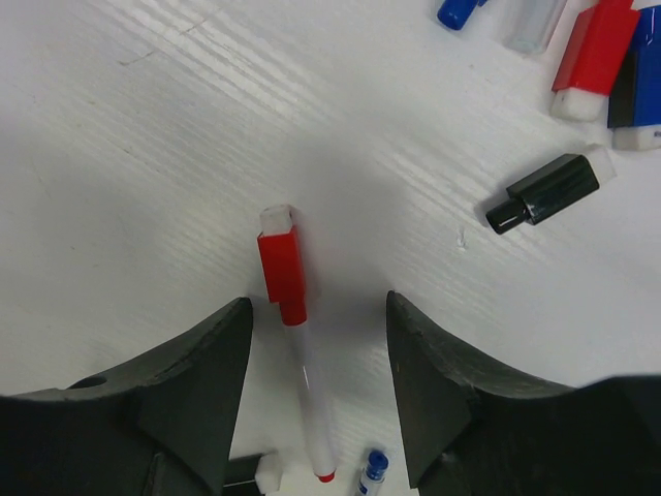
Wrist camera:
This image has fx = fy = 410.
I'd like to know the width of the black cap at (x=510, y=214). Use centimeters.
Just about 1.2 centimeters.
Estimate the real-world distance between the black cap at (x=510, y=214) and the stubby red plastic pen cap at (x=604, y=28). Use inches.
Straight line: 2.3 inches.
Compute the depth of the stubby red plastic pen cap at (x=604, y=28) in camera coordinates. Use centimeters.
The stubby red plastic pen cap at (x=604, y=28) sits about 11.4 centimeters away.
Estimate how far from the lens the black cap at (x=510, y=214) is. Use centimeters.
About 13.1 centimeters.
